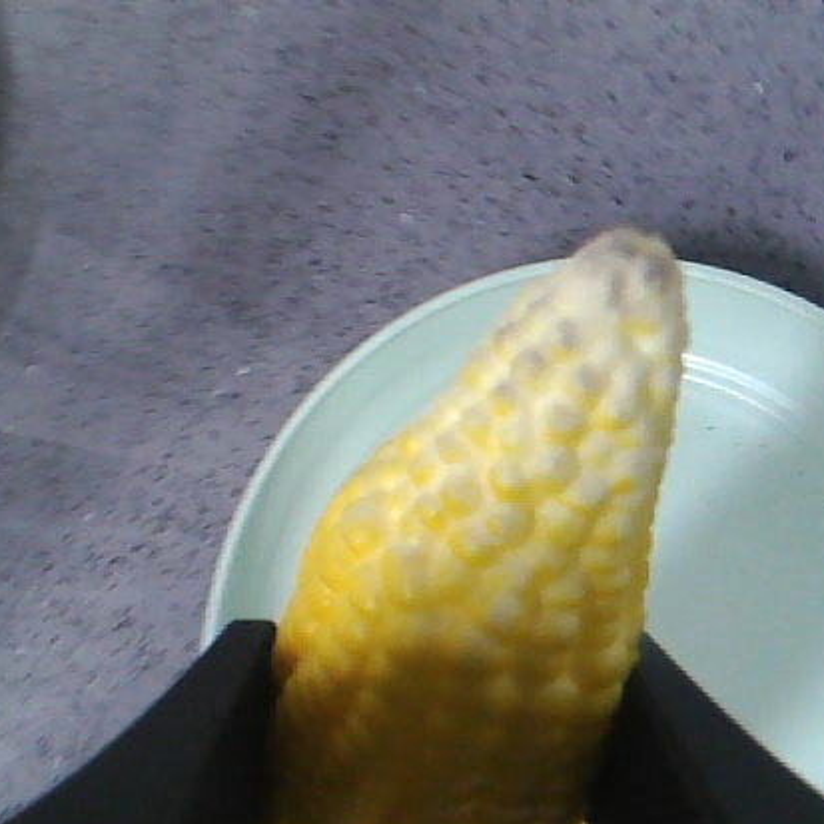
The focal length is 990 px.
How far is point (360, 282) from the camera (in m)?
0.29
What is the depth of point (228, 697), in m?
0.10
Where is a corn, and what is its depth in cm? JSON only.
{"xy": [463, 623], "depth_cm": 9.2}
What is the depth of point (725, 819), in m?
0.08
